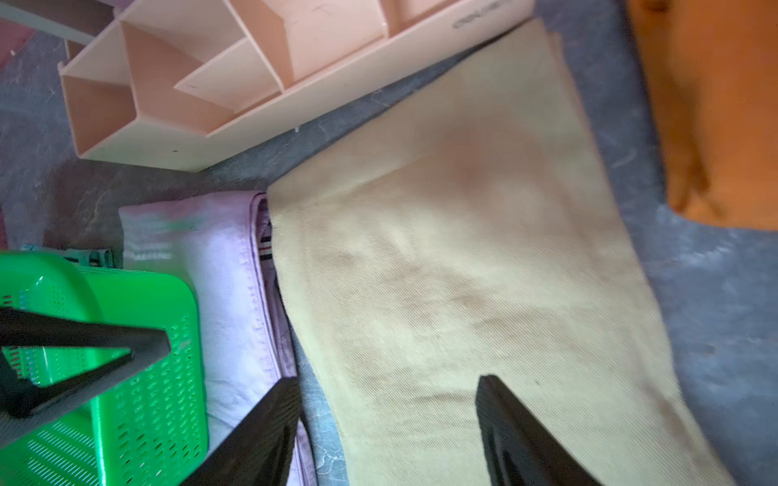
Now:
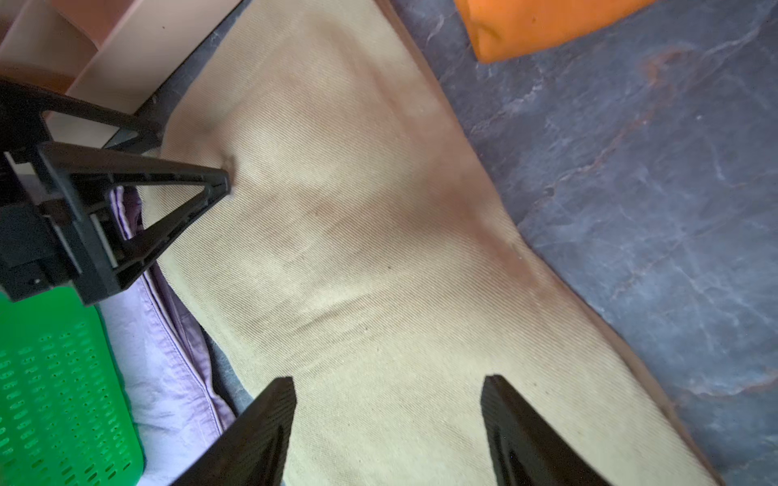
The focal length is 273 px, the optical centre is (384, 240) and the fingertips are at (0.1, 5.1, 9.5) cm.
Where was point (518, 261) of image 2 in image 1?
[676, 419]
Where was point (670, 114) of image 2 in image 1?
out of view
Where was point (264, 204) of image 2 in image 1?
[406, 273]
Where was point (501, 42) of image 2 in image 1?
[724, 218]
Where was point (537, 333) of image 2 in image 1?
out of view
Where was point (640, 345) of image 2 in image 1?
out of view
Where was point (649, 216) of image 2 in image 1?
out of view
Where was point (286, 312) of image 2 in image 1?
[405, 379]
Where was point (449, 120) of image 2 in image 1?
[640, 272]
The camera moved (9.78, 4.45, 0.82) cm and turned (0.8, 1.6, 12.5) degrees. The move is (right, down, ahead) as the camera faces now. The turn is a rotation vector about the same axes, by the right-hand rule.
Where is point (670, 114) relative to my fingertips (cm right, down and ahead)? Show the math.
Same point in image 1: out of view, so can't triangulate
Estimated depth ≈ 13.1 cm
Right of the camera ≈ 13.8 cm
Down from the camera ≈ -5.7 cm
From the fingertips = (right, down, depth) − fingertips = (13.8, -5.7, 13.1) − (0.1, 5.1, 9.5) = (13.7, -10.8, 3.6) cm
Between the fingers? no
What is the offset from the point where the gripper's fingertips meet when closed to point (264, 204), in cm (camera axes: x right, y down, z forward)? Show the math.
Same point in image 1: (406, 273)
Lens distortion: small
Without the rotation = (406, 273) rotated by (-0.8, -1.6, -12.5) degrees = (405, 272)
Disparity in x = 405 − 264 = 141 px
Pixels from centre = 405 − 384 = 21 px
Depth = (focal length × move right − pixels from centre × move ahead) / disparity = (273 × 9.78 − 21 × 0.82) / 141 = (2669.94 − 17.22) / 141 = 2652.72 / 141 = 18.8 cm
Right of the camera ≈ -8.2 cm
Down from the camera ≈ -2.3 cm
From the fingertips = (right, down, depth) − fingertips = (-8.2, -2.3, 18.8) − (0.1, 5.1, 9.5) = (-8.3, -7.4, 9.3) cm
Between the fingers? no
